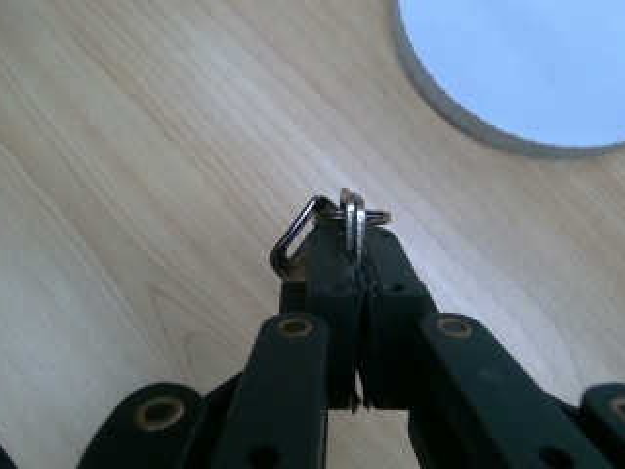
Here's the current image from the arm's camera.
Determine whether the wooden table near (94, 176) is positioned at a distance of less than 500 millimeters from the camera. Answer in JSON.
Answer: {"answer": true}
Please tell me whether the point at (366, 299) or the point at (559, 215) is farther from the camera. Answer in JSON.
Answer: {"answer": "point at (559, 215)"}
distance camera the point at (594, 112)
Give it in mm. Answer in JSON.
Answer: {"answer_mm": 209}
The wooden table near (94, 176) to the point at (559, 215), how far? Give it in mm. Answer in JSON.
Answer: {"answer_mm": 239}
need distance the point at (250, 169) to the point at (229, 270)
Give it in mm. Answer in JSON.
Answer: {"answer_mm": 53}
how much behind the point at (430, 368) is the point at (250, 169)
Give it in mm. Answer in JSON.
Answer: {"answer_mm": 152}
